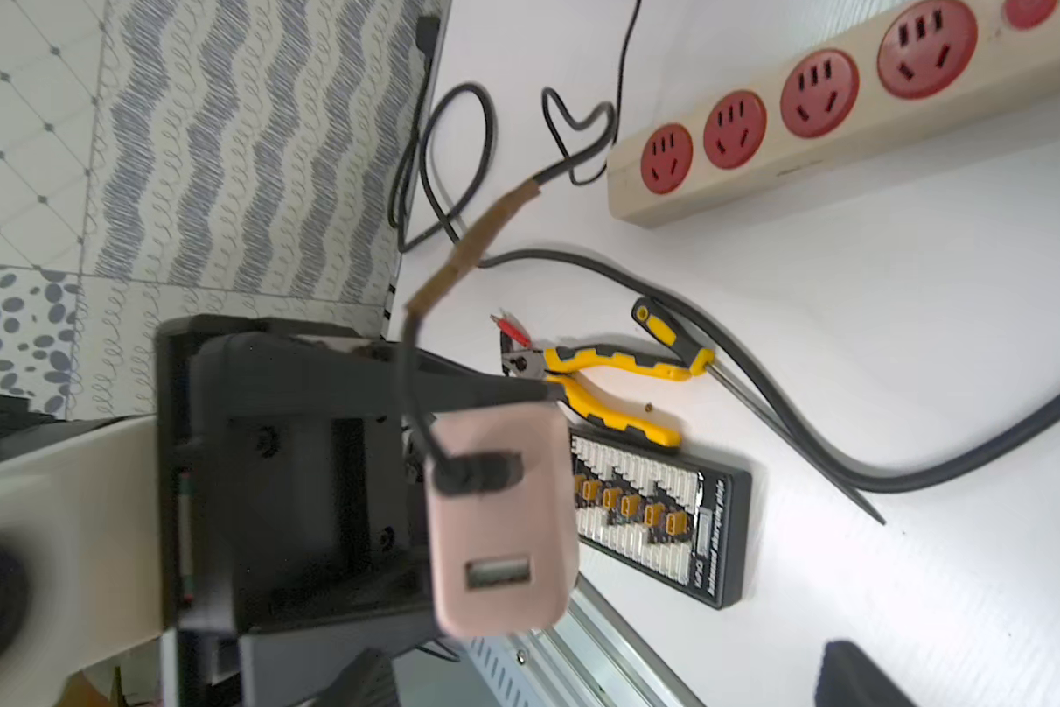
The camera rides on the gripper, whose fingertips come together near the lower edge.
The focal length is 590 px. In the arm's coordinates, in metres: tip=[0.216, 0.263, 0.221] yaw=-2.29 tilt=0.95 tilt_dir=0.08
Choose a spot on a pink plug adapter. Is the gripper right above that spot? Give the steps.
Pink plug adapter: pixel (502, 536)
Where the gripper would land: (968, 536)
Error right in the picture ≈ -0.024 m
Error up in the picture ≈ 0.019 m
Picture right, in the arm's axes = (cos(yaw), sin(yaw)) = (cos(-2.29), sin(-2.29)) = (-0.659, -0.752)
Picture up, in the arm's axes = (-sin(yaw), cos(yaw)) = (0.752, -0.659)
Move = error right * picture right + error up * picture up = -0.024 * (-0.659, -0.752) + 0.019 * (0.752, -0.659) = (0.030, 0.006) m
Goal = tip + move = (0.216, 0.263) + (0.030, 0.006) = (0.246, 0.269) m
Length of the move = sqrt(0.030^2 + 0.006^2) = 0.031 m
Lined up (within 0.02 m)? 0.031 >= 0.02, so no
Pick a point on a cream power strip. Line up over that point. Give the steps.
Cream power strip: pixel (1039, 22)
Where the gripper would land: (968, 536)
Error right in the picture ≈ 0.042 m
Error up in the picture ≈ 0.176 m
Picture right, in the arm's axes = (cos(yaw), sin(yaw)) = (cos(-2.29), sin(-2.29)) = (-0.659, -0.752)
Picture up, in the arm's axes = (-sin(yaw), cos(yaw)) = (0.752, -0.659)
Move = error right * picture right + error up * picture up = 0.042 * (-0.659, -0.752) + 0.176 * (0.752, -0.659) = (0.105, -0.148) m
Goal = tip + move = (0.216, 0.263) + (0.105, -0.148) = (0.321, 0.115) m
Length of the move = sqrt(0.105^2 + (-0.148)^2) = 0.181 m
Lined up before the move (within 0.02 m)? 0.181 >= 0.02, so no
